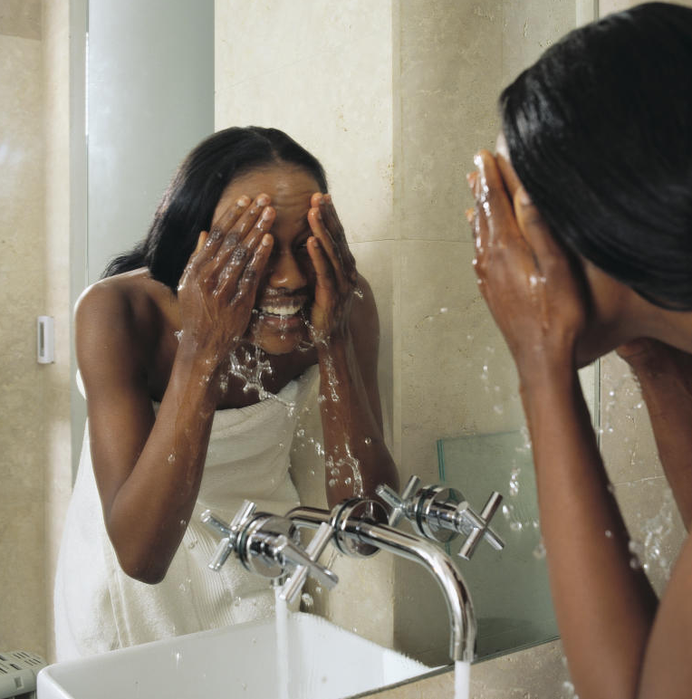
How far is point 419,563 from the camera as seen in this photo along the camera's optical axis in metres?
0.77

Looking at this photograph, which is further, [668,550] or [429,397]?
[668,550]

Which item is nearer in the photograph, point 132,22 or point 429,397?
point 132,22

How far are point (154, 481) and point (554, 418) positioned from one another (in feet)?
1.07

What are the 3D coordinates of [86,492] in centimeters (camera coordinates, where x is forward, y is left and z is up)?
(70, 20, -11)

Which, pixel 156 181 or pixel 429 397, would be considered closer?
pixel 156 181

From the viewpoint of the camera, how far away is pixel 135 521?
0.72 m

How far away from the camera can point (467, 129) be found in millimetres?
906

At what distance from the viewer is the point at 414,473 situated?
0.88 metres

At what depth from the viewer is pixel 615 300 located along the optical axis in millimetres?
586

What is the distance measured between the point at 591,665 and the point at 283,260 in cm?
40

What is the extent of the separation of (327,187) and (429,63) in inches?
7.5

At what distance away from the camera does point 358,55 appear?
84 cm

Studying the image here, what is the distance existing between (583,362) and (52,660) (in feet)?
1.49

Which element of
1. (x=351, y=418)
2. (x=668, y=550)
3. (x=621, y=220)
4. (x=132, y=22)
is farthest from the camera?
(x=668, y=550)

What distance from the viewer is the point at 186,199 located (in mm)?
730

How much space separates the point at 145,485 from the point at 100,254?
0.61 ft

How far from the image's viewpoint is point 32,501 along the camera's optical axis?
67cm

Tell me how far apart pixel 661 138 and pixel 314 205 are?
0.36m

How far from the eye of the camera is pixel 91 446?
2.31 feet

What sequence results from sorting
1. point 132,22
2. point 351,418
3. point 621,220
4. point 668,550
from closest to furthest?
point 621,220
point 132,22
point 351,418
point 668,550

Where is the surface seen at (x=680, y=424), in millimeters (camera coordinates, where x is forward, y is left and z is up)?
(720, -265, -59)

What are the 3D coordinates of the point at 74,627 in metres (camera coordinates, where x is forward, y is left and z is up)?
(0.70, 0.21, -0.21)
